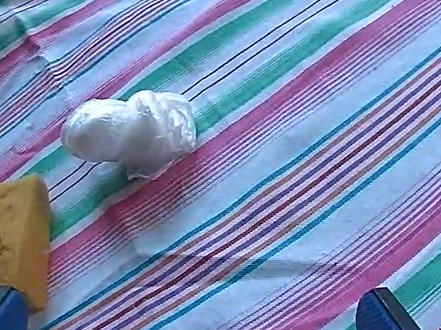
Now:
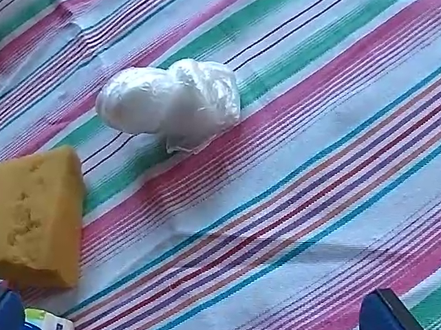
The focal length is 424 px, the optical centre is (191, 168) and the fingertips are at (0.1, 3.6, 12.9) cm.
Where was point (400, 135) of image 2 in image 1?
[347, 156]
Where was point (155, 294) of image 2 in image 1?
[119, 312]
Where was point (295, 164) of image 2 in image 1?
[247, 187]
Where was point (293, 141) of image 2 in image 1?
[245, 166]
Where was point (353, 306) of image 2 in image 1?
[305, 317]
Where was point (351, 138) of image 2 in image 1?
[300, 160]
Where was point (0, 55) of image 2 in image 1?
out of view
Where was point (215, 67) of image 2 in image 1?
[172, 97]
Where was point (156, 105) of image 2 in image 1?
[116, 134]
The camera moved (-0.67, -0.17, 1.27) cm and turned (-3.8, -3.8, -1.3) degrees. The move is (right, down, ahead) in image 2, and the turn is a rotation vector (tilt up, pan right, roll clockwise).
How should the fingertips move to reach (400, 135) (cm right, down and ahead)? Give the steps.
In image 1: (347, 156)
Lens distortion: too large to triangulate
Depth by eye ≈ 16.8 cm
Right of the camera ≈ 9.1 cm
Down from the camera ≈ -1.4 cm
From the fingertips = (right, down, depth) - fingertips = (9.1, -1.4, 16.8) - (0.1, 3.6, 12.9) = (9.0, -5.0, 3.9) cm
Between the fingers? no
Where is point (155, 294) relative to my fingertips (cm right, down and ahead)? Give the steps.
In image 1: (119, 312)
Lens distortion: too large to triangulate
Depth by eye ≈ 18.5 cm
Right of the camera ≈ -1.6 cm
Down from the camera ≈ 5.7 cm
From the fingertips = (right, down, depth) - fingertips = (-1.6, 5.7, 18.5) - (0.1, 3.6, 12.9) = (-1.7, 2.1, 5.6) cm
Between the fingers? no
